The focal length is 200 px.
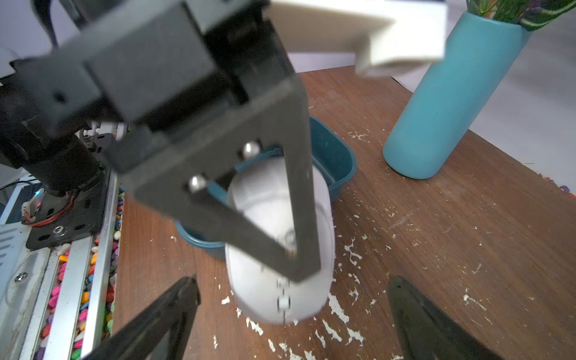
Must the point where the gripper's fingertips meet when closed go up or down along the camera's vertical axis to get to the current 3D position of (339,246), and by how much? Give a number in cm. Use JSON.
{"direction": "down", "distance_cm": 3.7}

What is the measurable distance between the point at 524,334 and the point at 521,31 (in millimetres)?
308

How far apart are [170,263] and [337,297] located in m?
0.20

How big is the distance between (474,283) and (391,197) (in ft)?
0.45

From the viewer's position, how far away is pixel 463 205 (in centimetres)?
32.7

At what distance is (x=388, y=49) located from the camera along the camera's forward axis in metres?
0.07

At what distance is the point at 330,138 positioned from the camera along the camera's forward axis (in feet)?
1.04

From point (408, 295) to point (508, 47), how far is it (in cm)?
30.2

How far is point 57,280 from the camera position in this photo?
0.23 m

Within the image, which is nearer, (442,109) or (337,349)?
(337,349)

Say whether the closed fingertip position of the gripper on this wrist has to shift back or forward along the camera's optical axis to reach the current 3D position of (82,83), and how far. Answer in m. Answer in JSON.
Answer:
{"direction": "back", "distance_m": 0.047}

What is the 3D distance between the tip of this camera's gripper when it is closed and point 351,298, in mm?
174

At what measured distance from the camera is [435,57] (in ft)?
0.24

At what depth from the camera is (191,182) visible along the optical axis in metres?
0.06

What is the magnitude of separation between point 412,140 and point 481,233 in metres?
0.16

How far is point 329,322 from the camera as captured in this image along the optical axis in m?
0.22

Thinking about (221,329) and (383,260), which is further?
(383,260)

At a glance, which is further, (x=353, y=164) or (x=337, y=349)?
(x=353, y=164)

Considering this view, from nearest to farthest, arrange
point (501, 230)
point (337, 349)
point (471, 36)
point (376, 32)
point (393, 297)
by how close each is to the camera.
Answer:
point (376, 32) < point (393, 297) < point (337, 349) < point (471, 36) < point (501, 230)

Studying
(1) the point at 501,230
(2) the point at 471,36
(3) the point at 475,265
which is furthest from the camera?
(1) the point at 501,230

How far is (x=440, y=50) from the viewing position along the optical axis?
0.07 metres

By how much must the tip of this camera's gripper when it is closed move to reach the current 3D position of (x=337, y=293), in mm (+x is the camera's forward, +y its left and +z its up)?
(139, -57, -76)

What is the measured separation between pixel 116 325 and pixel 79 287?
0.06m

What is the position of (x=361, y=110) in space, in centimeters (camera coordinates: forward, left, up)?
(49.4, -17.8, 15.0)

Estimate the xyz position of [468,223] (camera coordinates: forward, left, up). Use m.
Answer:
(0.307, -0.275, -0.068)

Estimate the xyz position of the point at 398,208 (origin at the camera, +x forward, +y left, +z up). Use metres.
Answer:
(0.316, -0.172, -0.047)

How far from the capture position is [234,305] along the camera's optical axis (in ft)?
0.72
